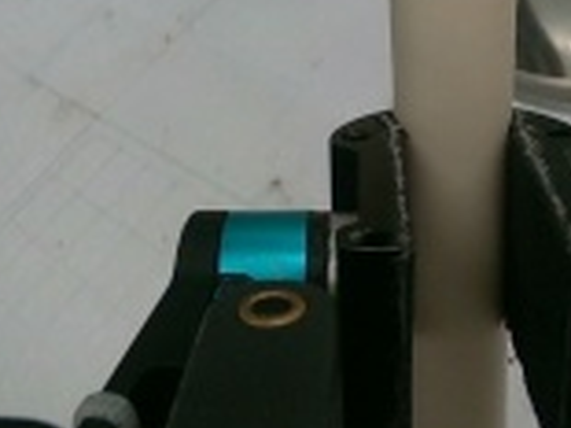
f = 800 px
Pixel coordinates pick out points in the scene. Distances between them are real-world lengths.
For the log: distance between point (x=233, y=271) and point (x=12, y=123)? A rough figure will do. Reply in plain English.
Measured point to point, point (x=233, y=271) and point (x=12, y=123) are 12 inches apart.
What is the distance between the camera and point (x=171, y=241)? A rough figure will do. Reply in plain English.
The distance from the camera to point (x=171, y=241) is 11 inches.
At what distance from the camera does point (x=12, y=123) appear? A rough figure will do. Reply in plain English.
The estimated depth of point (x=12, y=123) from the camera is 14 inches.
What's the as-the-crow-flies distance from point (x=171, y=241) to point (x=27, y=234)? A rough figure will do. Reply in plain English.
The Euclidean distance from point (x=171, y=241) to point (x=27, y=234) measures 3 inches.
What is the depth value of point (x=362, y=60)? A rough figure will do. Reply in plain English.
Point (x=362, y=60) is at a depth of 12 inches.
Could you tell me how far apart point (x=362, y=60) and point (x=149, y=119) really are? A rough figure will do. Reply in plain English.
Between point (x=362, y=60) and point (x=149, y=119), the distance is 4 inches.
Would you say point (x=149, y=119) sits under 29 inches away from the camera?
yes
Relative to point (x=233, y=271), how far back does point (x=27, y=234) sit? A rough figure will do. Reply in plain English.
Behind point (x=233, y=271), at a greater camera distance, sits point (x=27, y=234), by 9 inches.
